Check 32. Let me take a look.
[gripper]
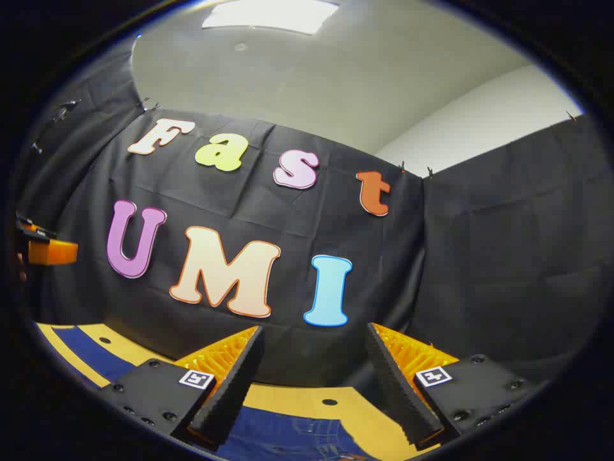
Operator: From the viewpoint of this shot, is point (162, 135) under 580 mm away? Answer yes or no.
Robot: No.
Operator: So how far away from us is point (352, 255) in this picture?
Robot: 807 mm.
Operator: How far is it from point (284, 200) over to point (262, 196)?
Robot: 95 mm.
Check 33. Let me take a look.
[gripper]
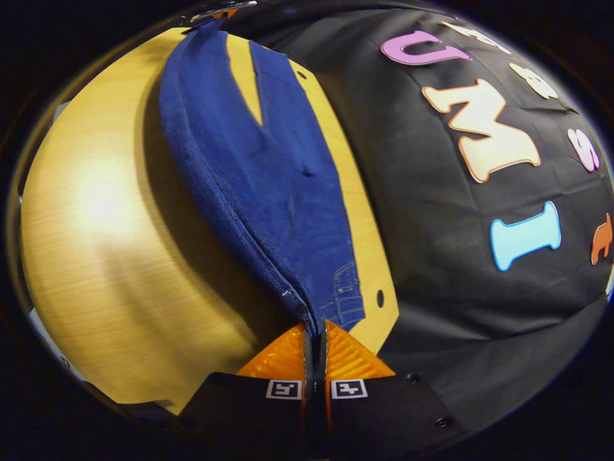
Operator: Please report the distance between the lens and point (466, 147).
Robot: 412 mm.
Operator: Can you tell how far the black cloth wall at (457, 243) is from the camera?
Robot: 476 mm.
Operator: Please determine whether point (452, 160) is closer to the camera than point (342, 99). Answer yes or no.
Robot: Yes.
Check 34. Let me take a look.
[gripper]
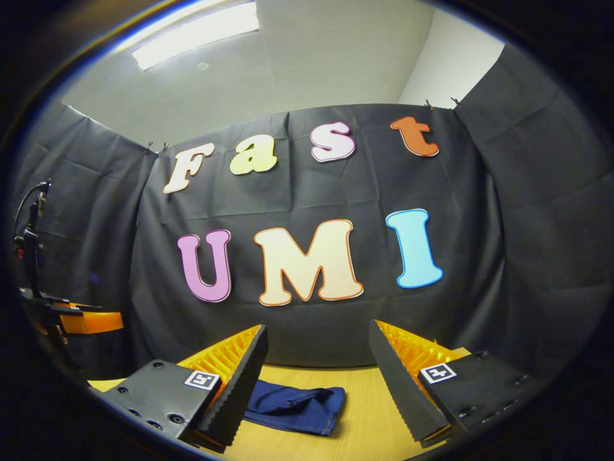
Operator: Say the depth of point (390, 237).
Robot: 656 mm.
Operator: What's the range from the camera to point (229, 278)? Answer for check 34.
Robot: 707 mm.
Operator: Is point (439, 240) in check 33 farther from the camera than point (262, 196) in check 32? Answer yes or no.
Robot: No.
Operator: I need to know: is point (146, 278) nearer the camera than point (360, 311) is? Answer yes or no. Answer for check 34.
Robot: No.
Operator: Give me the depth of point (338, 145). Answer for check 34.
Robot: 796 mm.
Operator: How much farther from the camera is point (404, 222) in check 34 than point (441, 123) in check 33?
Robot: 221 mm.
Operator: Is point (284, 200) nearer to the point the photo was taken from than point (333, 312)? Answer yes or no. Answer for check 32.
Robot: No.
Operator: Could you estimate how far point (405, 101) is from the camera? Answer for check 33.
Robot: 476 mm.
